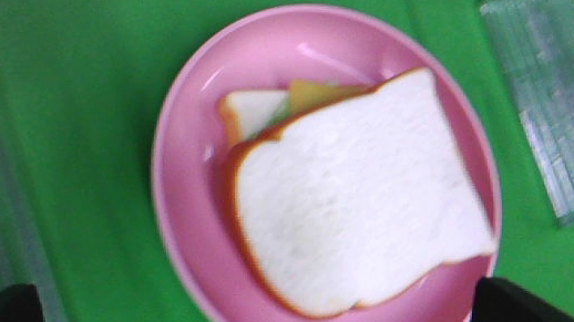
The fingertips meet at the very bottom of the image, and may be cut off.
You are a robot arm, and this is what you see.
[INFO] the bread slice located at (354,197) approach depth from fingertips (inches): 6
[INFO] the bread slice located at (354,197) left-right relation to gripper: right
